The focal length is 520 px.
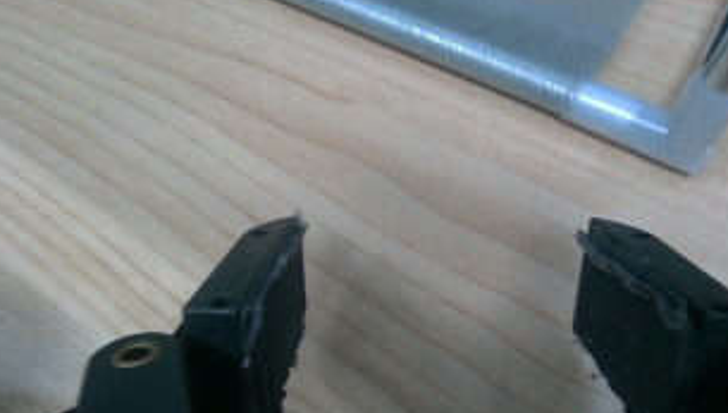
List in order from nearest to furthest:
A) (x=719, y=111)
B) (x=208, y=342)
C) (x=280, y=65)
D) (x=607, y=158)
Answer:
(x=208, y=342) < (x=719, y=111) < (x=607, y=158) < (x=280, y=65)

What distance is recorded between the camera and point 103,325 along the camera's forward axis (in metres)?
0.123

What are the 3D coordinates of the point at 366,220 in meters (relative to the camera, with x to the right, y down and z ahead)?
(0.001, 0.004, 0.130)

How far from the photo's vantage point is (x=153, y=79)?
162 mm

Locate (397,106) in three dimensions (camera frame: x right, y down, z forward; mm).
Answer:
(10, -28, 147)

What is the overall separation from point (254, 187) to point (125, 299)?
0.042 m

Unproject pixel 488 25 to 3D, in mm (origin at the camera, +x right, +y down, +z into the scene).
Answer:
(37, -53, 154)

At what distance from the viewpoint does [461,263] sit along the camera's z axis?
0.122m

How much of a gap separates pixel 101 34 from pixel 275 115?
2.79 inches

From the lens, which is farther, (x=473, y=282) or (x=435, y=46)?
(x=435, y=46)

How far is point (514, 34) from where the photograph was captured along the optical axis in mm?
151

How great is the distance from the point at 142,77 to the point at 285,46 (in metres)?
0.044

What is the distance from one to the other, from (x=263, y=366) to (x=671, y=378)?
0.056 metres

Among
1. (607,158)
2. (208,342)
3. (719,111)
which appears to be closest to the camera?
(208,342)

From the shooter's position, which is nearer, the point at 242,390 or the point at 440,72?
the point at 242,390

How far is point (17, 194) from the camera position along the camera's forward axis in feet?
0.476

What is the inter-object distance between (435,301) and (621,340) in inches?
1.81

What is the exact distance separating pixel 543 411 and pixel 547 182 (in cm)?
5.7

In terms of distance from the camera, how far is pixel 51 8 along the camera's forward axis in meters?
0.183

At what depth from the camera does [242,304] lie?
69 millimetres

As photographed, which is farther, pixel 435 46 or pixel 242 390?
pixel 435 46

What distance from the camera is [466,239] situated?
0.125 metres

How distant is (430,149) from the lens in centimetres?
13.9
